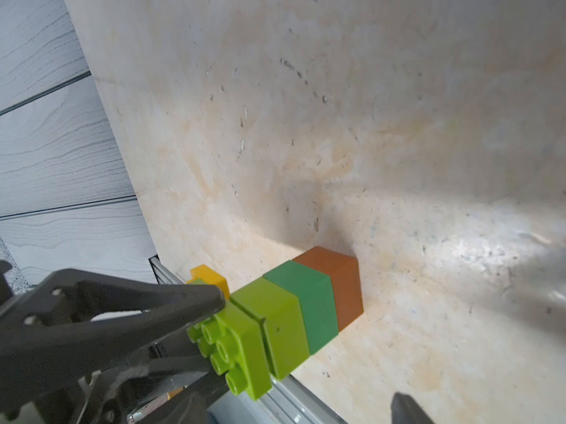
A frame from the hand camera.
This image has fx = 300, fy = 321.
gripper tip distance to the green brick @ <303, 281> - 53 mm
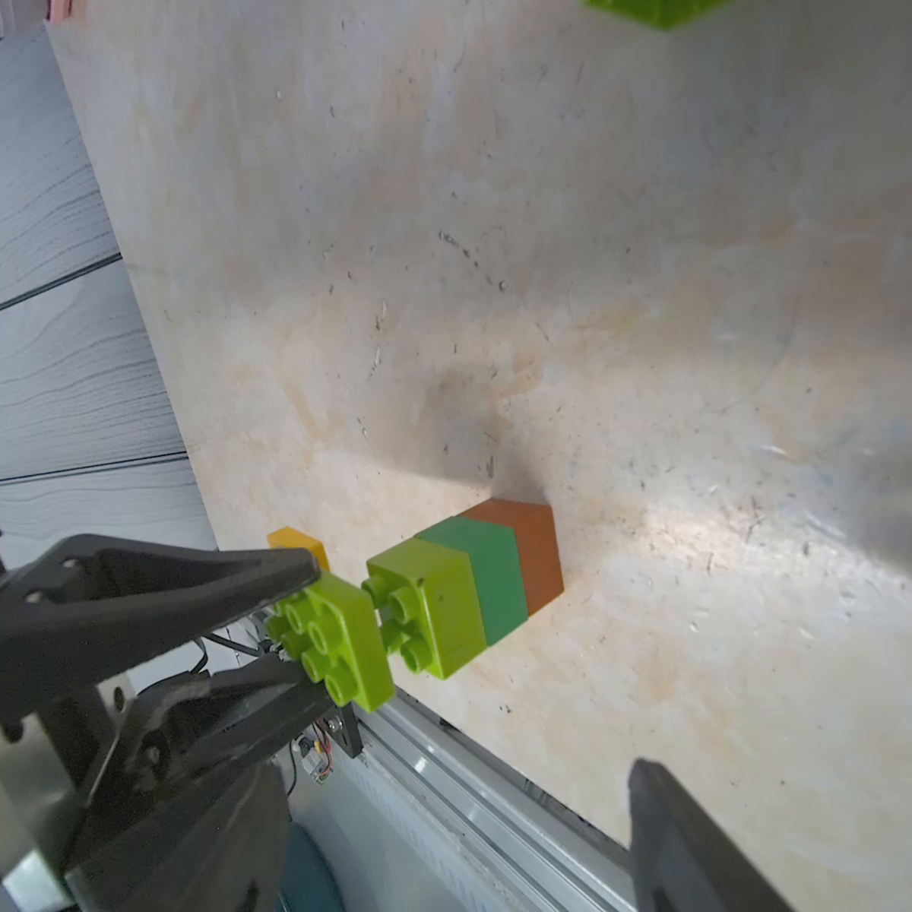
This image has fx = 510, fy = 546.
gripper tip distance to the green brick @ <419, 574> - 58 mm
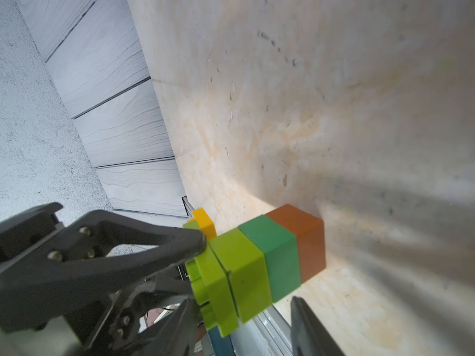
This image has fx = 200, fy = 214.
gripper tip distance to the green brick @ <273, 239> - 31 mm
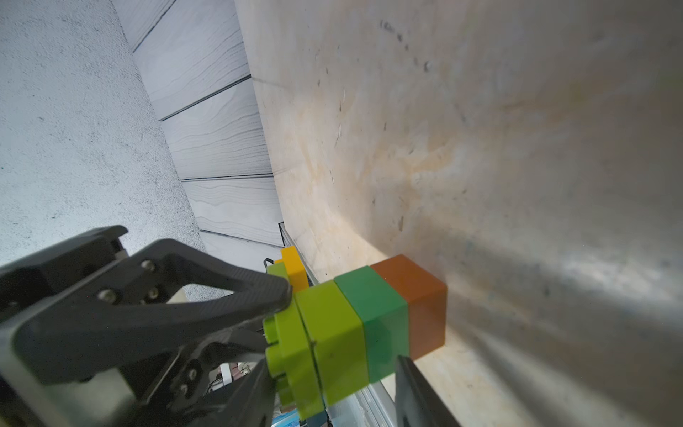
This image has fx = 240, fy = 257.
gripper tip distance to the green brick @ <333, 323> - 21 mm
